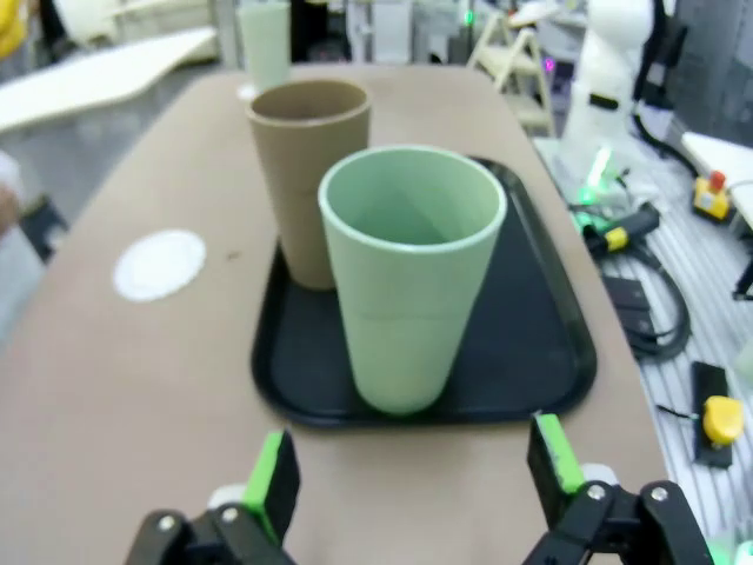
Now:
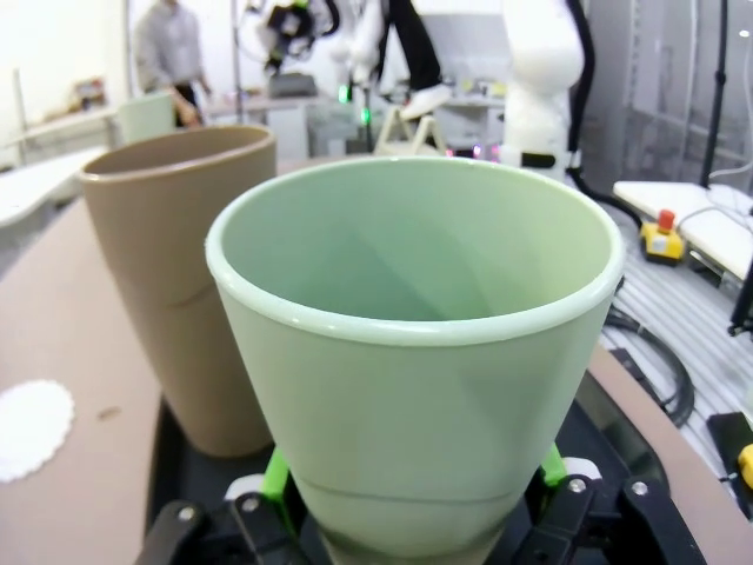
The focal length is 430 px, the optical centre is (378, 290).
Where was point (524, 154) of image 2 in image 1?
[592, 95]
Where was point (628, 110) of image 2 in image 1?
[731, 61]
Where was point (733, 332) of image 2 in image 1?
[735, 297]
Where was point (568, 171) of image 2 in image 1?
[630, 116]
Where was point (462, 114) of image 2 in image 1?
[565, 30]
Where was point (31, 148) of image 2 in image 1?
[129, 20]
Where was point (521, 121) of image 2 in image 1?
[595, 66]
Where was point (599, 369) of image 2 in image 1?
[580, 282]
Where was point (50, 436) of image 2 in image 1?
[187, 270]
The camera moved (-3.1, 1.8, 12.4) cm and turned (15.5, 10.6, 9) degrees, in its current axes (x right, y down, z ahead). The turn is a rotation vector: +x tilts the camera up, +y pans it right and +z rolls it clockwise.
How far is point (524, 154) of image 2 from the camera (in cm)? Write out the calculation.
Same point in image 1: (592, 95)
Lens distortion: too large to triangulate
Depth ~ 62.1 cm
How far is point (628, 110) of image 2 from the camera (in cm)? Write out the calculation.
Same point in image 1: (731, 61)
Lens distortion: too large to triangulate
Depth ~ 279.1 cm
